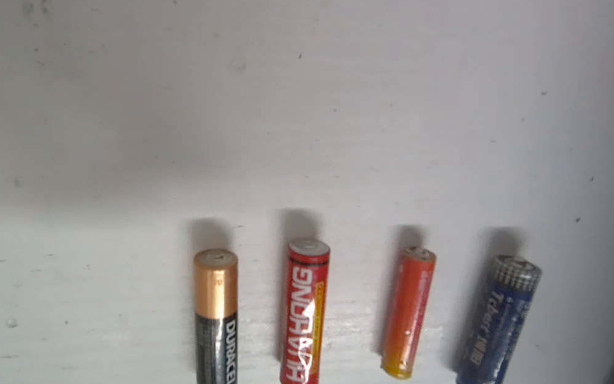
Could you tell me how far apart the spot at pixel <216, 31> and the spot at pixel <115, 153> really are?
4.4 centimeters
What depth does the camera see the spot at pixel <453, 42> at?
13.0 centimeters
Is the spot at pixel <66, 260> or the spot at pixel <511, 234> the nearer one?
the spot at pixel <66, 260>
how far away is the spot at pixel <84, 310> from the camera in this shot
12.6 centimeters
Does the spot at pixel <115, 153> fall at a range of less than 15 centimeters from the camera?
yep
I want to know how far the spot at pixel <515, 323> is from the camera.
14.8 centimeters
